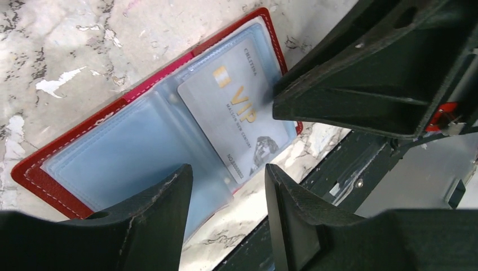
How much more must the gripper move forward for its fingers to be level with the thin card, in cm? A rough figure will do. 3 cm
